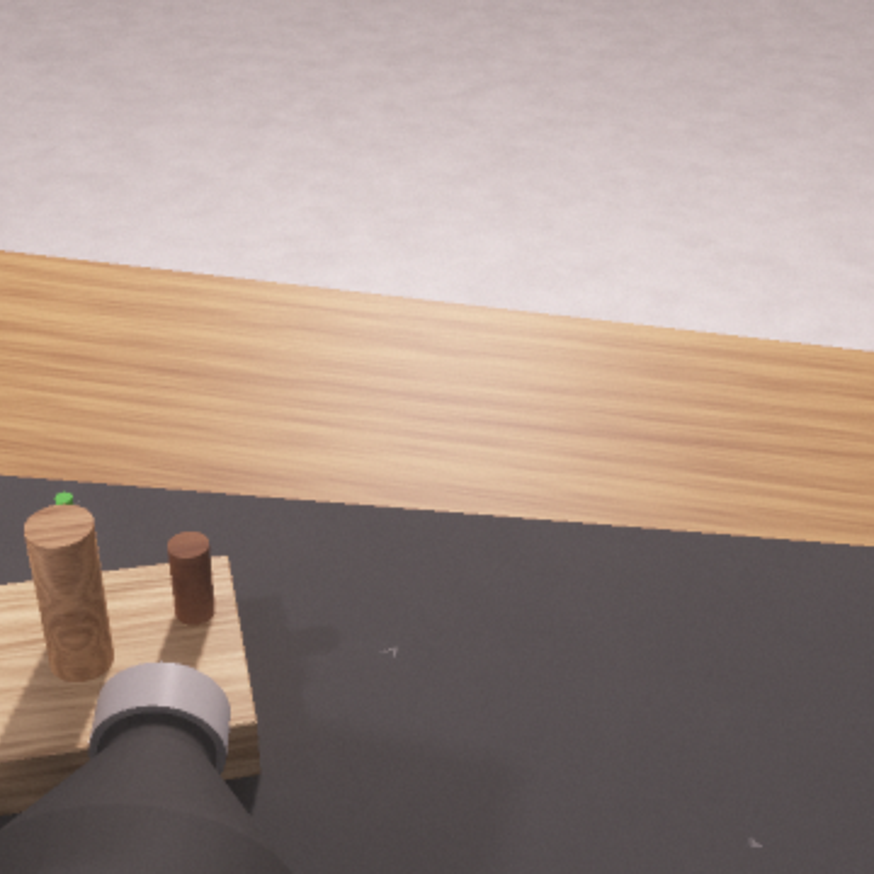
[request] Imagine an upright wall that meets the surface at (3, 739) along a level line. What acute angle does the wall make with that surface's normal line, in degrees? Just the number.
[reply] 0
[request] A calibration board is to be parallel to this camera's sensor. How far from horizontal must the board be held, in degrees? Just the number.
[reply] 55
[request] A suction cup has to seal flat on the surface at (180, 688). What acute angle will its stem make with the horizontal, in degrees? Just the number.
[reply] 68
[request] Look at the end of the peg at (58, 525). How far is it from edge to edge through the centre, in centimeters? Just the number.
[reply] 1.6
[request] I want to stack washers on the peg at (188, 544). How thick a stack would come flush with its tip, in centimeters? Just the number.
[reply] 2.3
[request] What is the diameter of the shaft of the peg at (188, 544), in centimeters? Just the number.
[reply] 1.1
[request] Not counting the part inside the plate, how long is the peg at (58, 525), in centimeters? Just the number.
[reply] 4.3
